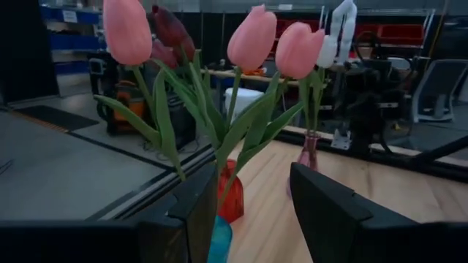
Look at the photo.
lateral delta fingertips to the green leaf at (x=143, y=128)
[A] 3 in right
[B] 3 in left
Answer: [B]
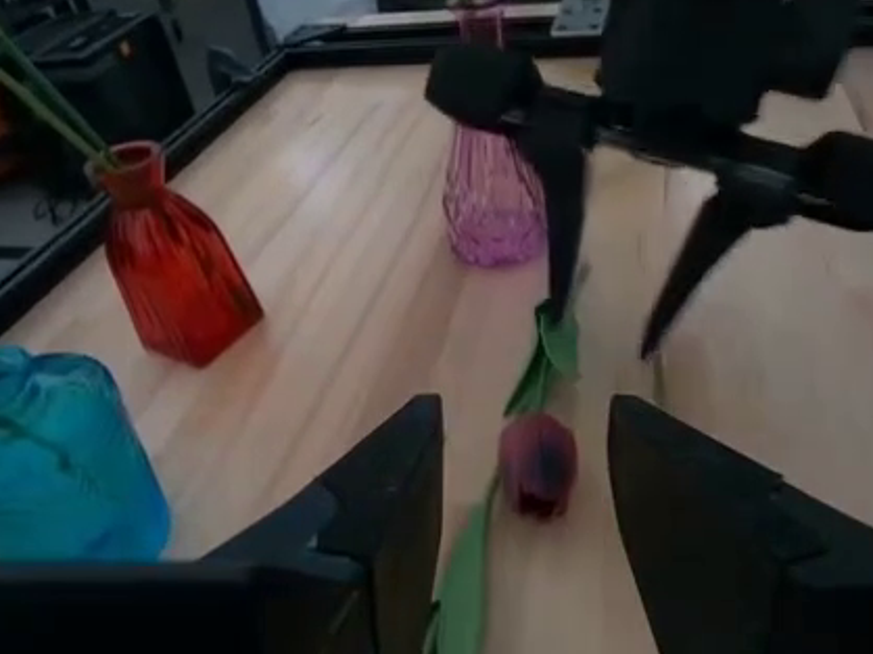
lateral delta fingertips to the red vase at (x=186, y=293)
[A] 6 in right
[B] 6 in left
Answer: [B]
